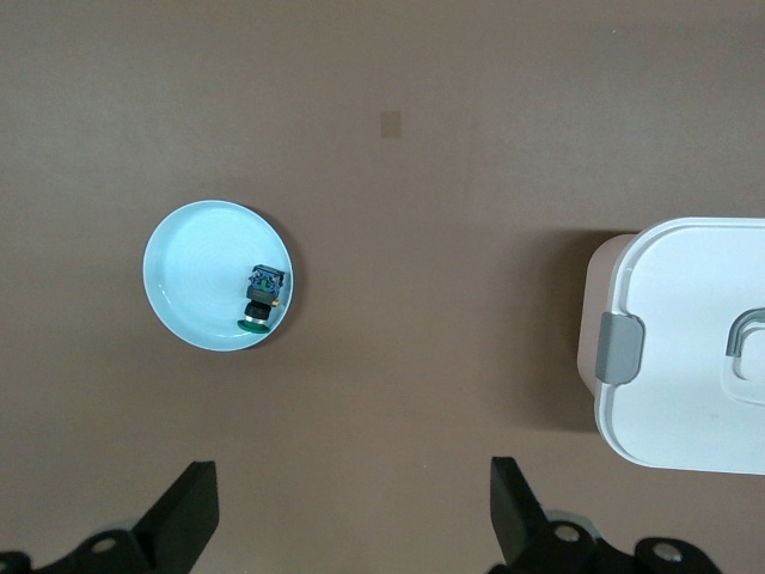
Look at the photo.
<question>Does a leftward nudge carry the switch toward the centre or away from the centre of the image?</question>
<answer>away from the centre</answer>
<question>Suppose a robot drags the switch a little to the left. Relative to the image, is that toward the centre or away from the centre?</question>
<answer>away from the centre</answer>
